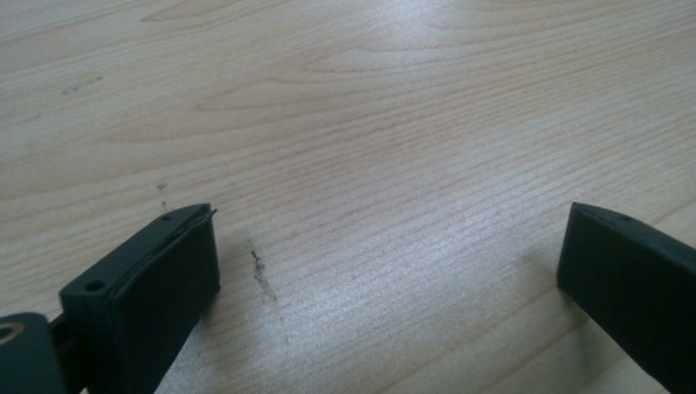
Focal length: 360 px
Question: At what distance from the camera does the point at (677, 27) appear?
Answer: About 5.5 inches from the camera.

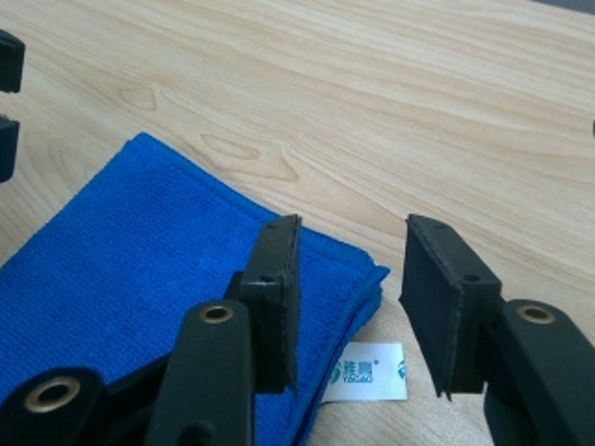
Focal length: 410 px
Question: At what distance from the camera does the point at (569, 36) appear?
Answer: About 8.8 inches from the camera.

